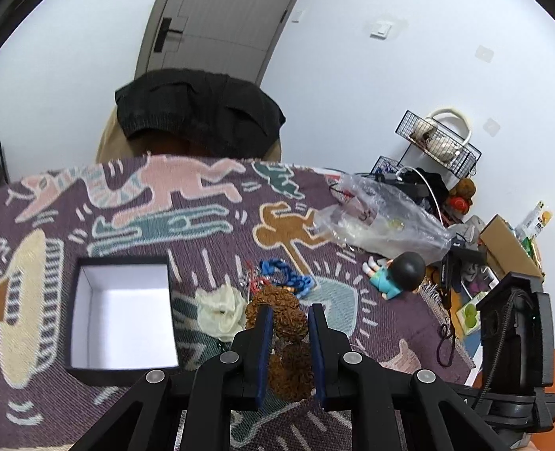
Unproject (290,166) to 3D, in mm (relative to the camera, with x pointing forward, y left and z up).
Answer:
(609, -33, 150)

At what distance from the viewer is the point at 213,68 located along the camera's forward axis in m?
1.33

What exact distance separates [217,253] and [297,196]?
24.6 cm

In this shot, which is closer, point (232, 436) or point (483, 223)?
point (232, 436)

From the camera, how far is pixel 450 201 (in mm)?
616

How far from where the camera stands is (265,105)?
0.65m

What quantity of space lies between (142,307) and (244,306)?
0.12 metres

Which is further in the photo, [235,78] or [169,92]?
[235,78]

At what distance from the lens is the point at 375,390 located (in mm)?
55

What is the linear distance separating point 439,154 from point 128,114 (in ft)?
2.81

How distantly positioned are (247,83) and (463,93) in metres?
0.73

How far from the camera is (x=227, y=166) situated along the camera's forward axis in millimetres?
476

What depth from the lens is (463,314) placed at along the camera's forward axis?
0.39m

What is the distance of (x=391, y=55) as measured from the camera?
0.77 m

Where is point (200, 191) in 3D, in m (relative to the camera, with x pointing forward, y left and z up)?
(0.419, 0.137, 0.062)

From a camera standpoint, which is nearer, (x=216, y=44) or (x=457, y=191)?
(x=457, y=191)

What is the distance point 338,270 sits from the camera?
1.256 feet
